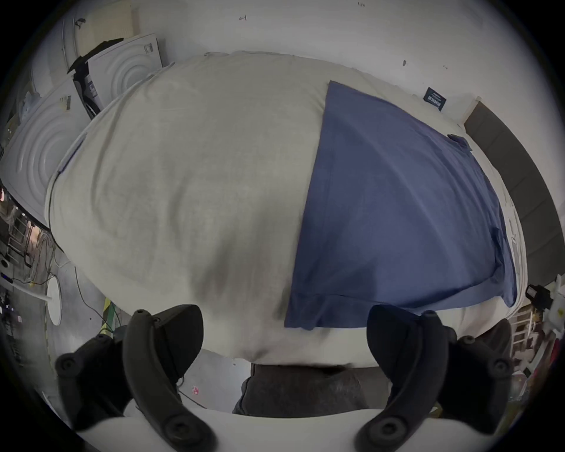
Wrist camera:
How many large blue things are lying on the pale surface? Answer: There is one large blue thing on the pale surface.
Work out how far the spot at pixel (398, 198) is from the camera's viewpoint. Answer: 17.8 cm.
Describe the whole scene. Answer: A wide, bed-like surface with a cream cover fills most of the view, and a blue cloth is spread over its right side near a dark grey padded panel. Black gripper parts show along the bottom edge. There is a plain pale wall behind, with white panels at the upper left and clutter at both sides.
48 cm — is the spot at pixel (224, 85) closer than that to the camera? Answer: Yep.
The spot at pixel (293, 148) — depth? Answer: 19.1 cm.
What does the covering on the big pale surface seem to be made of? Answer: It seems to be made of fabric.
